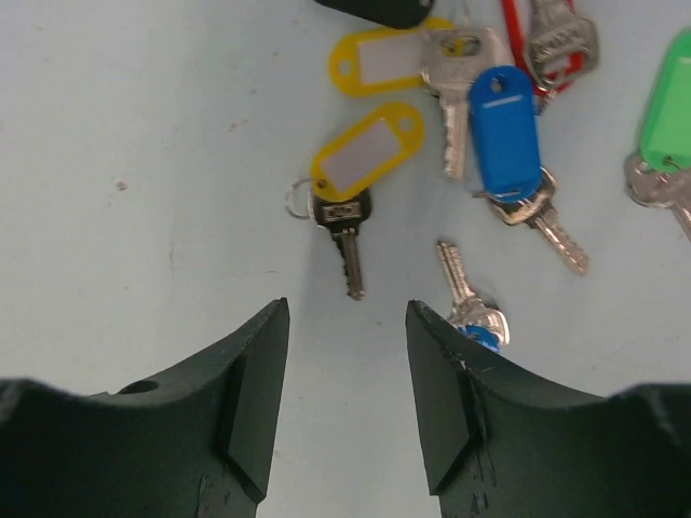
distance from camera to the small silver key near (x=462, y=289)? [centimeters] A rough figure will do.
18
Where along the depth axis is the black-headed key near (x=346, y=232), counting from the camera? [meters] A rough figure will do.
0.17
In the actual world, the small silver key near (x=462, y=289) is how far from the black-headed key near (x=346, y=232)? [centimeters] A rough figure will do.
5
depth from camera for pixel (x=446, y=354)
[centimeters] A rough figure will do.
9
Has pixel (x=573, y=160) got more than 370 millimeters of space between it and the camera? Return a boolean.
False
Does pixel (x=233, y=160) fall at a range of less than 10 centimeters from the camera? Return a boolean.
False
